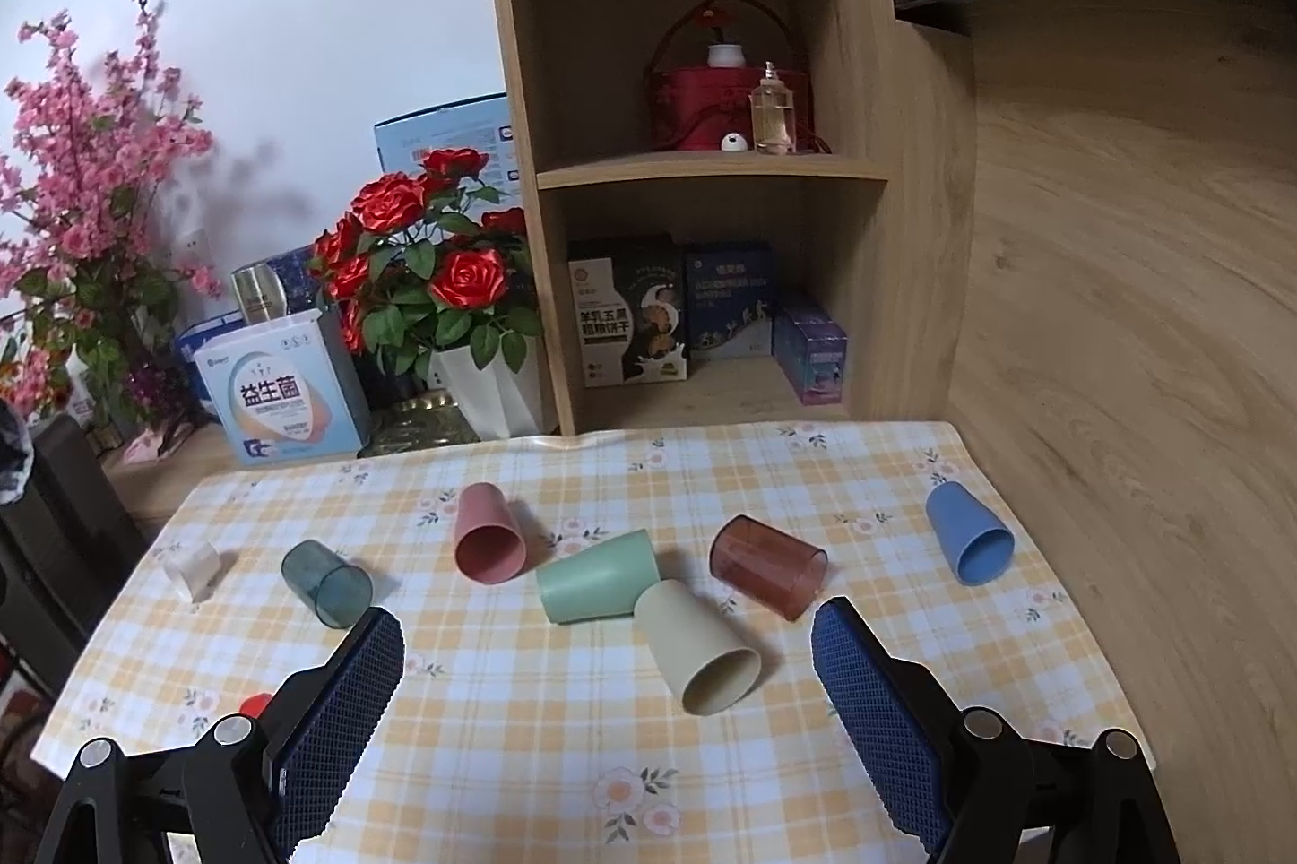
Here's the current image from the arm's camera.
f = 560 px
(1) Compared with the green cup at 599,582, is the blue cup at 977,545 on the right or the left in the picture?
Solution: right
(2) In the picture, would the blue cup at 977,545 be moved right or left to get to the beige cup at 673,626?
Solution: left
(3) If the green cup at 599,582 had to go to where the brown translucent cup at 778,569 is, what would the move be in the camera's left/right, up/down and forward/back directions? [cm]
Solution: right 15.3 / up 1.1 / back 1.8
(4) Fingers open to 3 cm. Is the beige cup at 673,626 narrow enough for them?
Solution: No.
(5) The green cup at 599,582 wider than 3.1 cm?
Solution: Yes.
